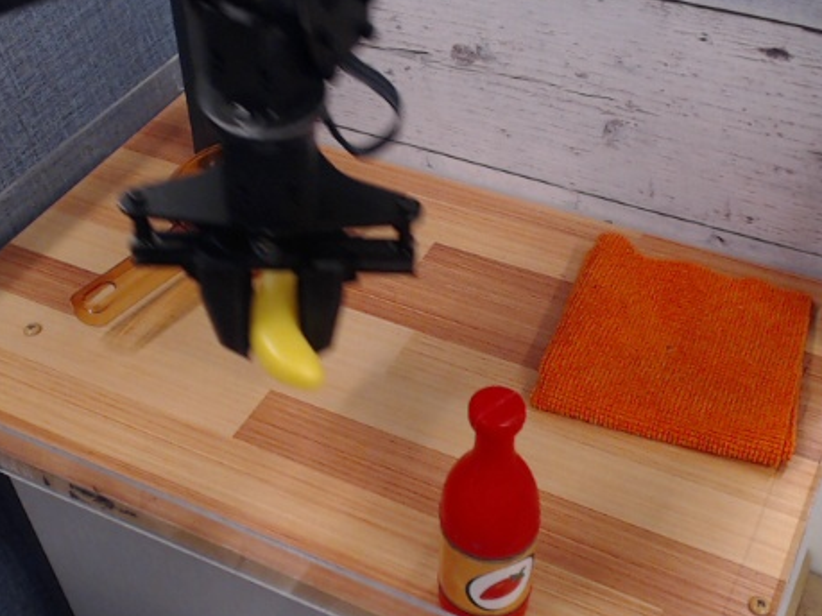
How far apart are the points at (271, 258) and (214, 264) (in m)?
0.022
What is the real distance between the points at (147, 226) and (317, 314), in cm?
6.8
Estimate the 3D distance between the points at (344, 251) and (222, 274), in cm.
4.4
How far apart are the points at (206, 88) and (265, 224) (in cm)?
5.0
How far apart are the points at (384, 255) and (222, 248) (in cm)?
5.7
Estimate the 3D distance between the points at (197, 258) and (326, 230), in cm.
4.6
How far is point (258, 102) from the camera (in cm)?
33.2
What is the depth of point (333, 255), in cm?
38.2
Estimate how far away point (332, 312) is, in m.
0.400
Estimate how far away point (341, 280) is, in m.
0.387
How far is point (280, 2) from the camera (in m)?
0.315
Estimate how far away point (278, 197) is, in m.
0.361
